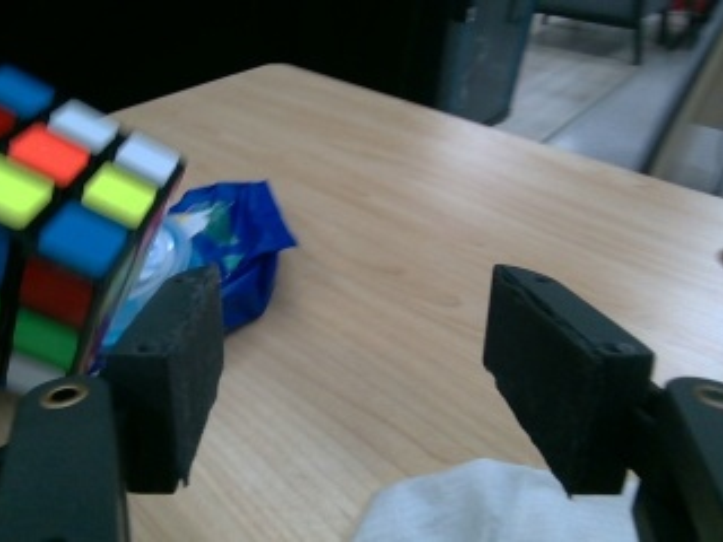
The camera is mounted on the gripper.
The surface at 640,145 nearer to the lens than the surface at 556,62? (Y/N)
Y
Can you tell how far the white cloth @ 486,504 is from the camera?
206 mm
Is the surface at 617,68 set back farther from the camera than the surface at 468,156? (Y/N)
Y
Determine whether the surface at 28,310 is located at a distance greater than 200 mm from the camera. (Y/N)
N
